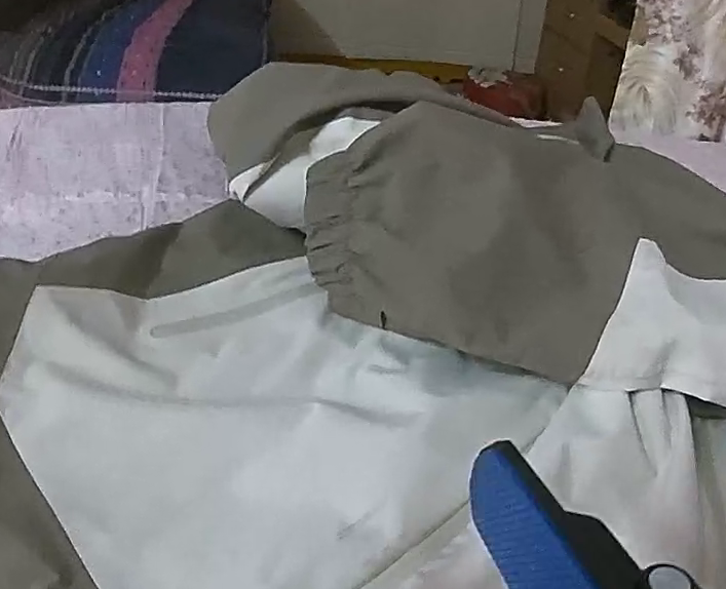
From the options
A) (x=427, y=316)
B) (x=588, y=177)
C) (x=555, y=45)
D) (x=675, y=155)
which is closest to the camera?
(x=427, y=316)

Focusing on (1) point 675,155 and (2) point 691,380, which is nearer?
(2) point 691,380

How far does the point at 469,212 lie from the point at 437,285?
42mm

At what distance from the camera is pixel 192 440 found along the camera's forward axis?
0.261 meters

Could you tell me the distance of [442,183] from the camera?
314 mm

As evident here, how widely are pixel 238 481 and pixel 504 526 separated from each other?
169 mm

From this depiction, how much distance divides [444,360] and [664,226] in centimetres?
16.6

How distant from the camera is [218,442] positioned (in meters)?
0.264

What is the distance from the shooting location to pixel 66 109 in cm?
55.7

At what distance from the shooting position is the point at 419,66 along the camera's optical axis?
8.937 feet

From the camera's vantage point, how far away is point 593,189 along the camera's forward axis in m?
0.344

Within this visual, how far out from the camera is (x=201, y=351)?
0.313 meters

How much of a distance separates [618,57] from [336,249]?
1.872 m

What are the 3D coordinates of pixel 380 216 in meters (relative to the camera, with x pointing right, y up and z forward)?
(0.009, 0.038, 0.313)

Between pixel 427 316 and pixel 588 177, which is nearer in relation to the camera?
pixel 427 316

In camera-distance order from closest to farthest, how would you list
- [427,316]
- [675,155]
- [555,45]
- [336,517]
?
[336,517] < [427,316] < [675,155] < [555,45]

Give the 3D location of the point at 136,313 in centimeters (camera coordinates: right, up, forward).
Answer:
(-11.9, -1.0, 32.1)

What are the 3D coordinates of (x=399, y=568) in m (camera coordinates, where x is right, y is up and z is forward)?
(0.018, -0.103, 0.226)

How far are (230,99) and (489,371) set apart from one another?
24.7 centimetres

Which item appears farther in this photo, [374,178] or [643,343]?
[374,178]

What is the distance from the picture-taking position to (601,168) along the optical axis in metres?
0.365

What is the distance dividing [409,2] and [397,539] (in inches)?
105.15

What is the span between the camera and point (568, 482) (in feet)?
0.793
